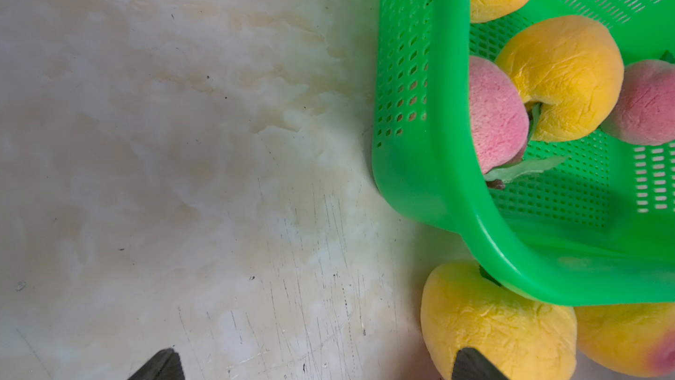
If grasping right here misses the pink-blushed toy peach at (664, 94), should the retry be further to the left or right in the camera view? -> right
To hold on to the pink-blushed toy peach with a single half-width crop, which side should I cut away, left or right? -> left
